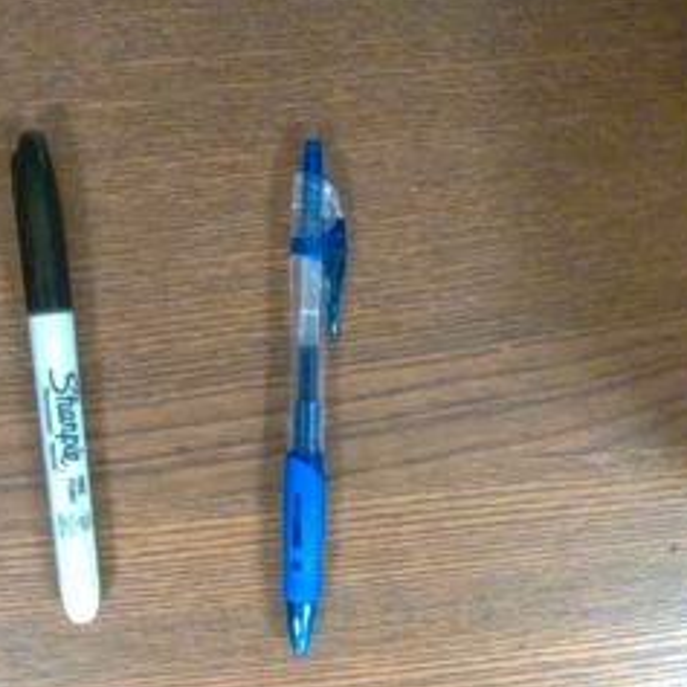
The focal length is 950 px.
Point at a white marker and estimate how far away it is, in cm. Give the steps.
Position in the image: (36, 189)
Edge pixels: (29, 134), (84, 620)
Size in the image = √((84 - 29)² + (620 - 134)²) = 489 px
Physical size ≈ 13.7 cm
Depth = focal length × physical size / size in the image = 950 × 13.7 / 489 = 26.6 cm
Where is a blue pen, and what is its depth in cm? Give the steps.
Position in the image: (320, 227)
Edge pixels: (306, 653), (321, 158)
Size in the image = √((321 - 306)² + (653 - 158)²) = 495 px
Physical size ≈ 14.0 cm
Depth = focal length × physical size / size in the image = 950 × 14.0 / 495 = 26.9 cm
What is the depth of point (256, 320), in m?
0.27
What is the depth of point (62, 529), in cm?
25.8
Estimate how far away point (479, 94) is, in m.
0.28
